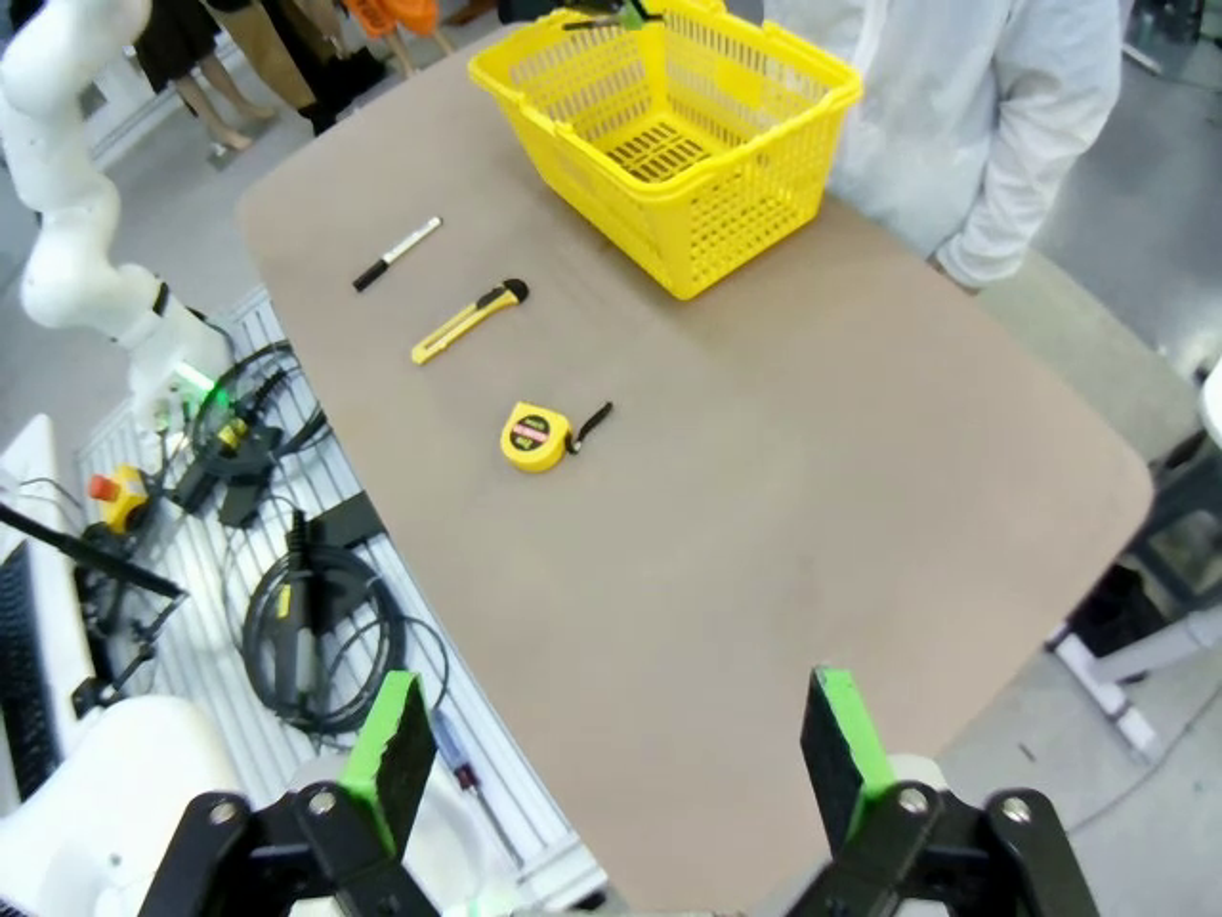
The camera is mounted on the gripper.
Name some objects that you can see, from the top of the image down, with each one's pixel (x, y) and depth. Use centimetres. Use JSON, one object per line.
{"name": "yellow plastic basket", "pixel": [701, 138], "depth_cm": 77.7}
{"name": "yellow utility knife", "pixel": [514, 291], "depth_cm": 72.2}
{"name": "yellow tape measure", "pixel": [533, 440], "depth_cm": 62.4}
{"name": "red emergency stop button", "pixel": [102, 488], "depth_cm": 81.9}
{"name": "blue screwdriver", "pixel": [447, 744], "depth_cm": 67.7}

